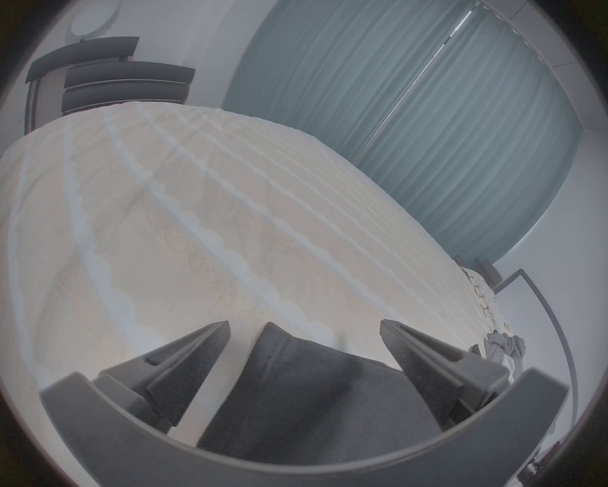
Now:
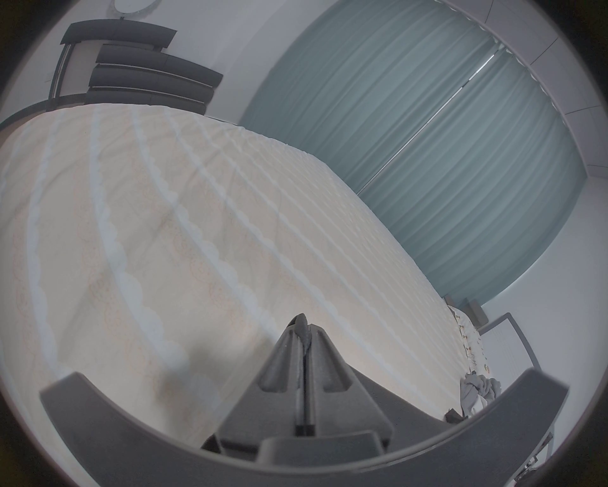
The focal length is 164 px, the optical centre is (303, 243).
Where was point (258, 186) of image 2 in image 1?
[243, 157]
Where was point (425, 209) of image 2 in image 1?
[425, 171]
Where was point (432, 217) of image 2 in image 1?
[433, 178]
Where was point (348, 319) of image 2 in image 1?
[363, 282]
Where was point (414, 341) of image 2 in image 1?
[435, 302]
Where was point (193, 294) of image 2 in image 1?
[170, 267]
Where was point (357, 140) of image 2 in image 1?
[343, 110]
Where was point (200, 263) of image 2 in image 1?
[178, 233]
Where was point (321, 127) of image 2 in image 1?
[305, 102]
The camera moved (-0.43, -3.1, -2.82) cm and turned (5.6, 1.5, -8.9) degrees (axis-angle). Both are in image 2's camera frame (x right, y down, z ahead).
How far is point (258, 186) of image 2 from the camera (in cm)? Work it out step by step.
In image 1: (243, 157)
Lens distortion: too large to triangulate
Depth ≈ 29.8 cm
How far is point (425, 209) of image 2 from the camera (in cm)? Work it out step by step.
In image 1: (425, 171)
Lens distortion: too large to triangulate
Depth ≈ 115.5 cm
